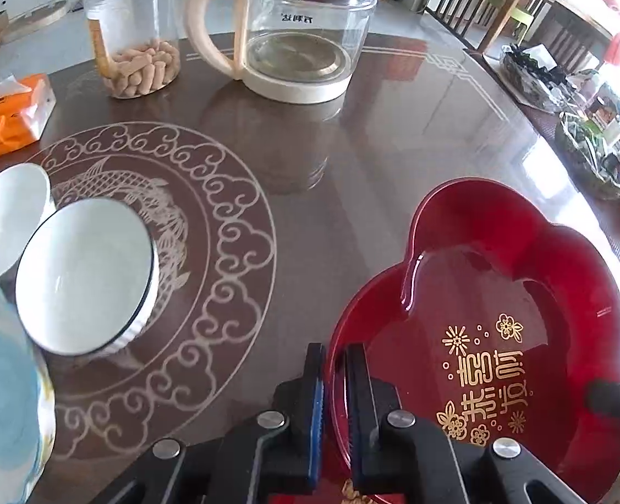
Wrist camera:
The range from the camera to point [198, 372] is 8.8 in.
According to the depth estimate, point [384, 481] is 2.4 in from the camera.
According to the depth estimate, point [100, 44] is 10.5 in from the camera.
